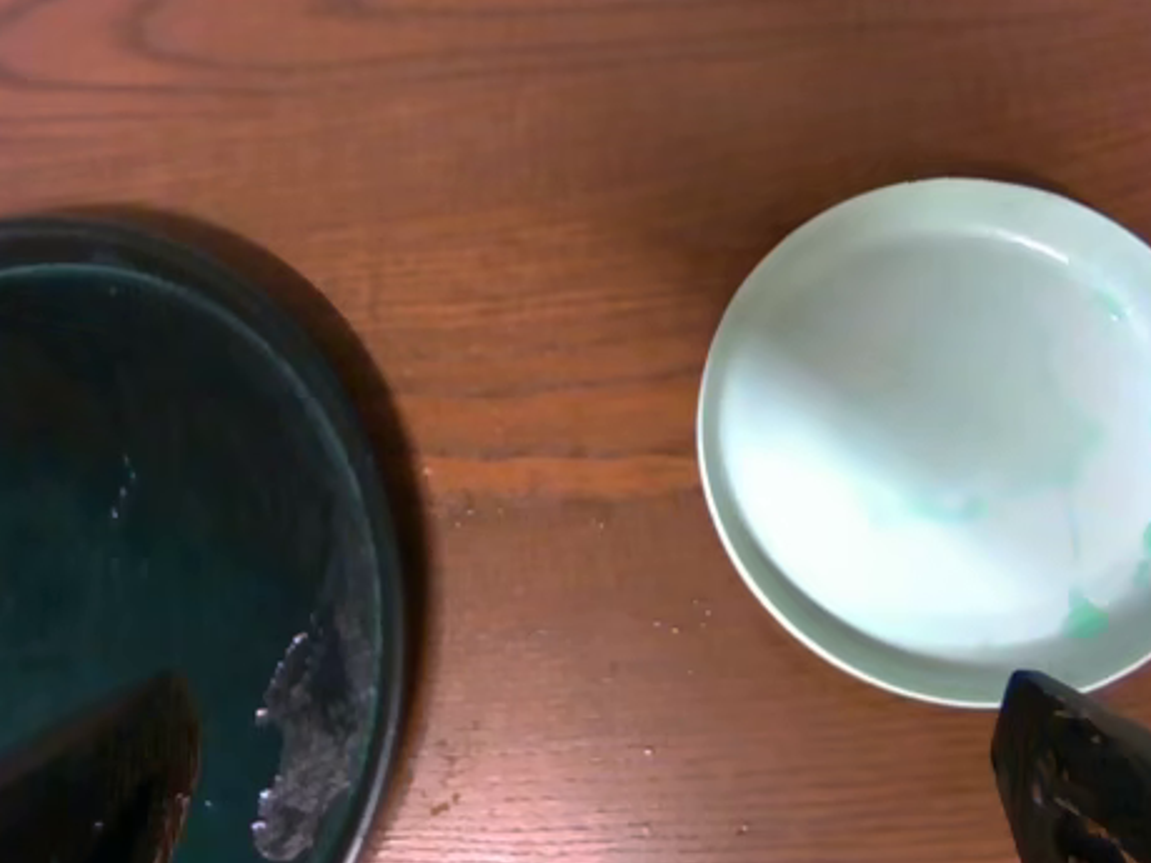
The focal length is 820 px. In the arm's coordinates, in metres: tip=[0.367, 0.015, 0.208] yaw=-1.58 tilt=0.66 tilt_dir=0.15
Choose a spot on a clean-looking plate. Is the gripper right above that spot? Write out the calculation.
Clean-looking plate: at (979, 431)
Where the gripper would land: (650, 664)
Error right in the image ≈ 0.123 m
Error up in the image ≈ 0.086 m
Image right, in the arm's axes = (cos(yaw), sin(yaw)) = (cos(-1.58), sin(-1.58)) = (-0.009, -1.000)
Image up, in the arm's axes = (-sin(yaw), cos(yaw)) = (1.000, -0.009)
Move = error right * image right + error up * image up = 0.123 * (-0.009, -1.000) + 0.086 * (1.000, -0.009) = (0.085, -0.124) m
Goal = tip + move = (0.367, 0.015) + (0.085, -0.124) = (0.452, -0.109) m
Length of the move = sqrt(0.085^2 + (-0.124)^2) = 0.150 m
Lined up (within 0.02 m)? 0.150 >= 0.02, so no
